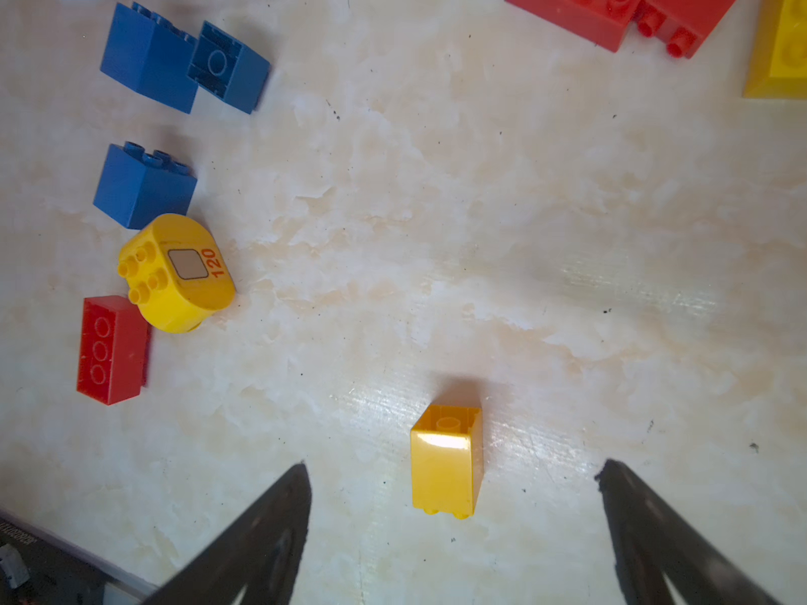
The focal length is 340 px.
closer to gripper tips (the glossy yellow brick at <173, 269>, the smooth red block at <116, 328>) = glossy yellow brick
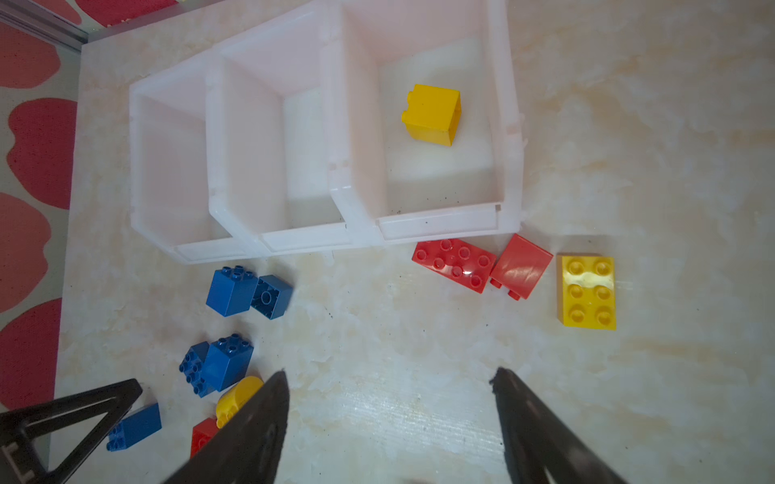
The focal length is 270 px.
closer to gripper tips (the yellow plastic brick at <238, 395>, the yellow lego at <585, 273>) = yellow lego
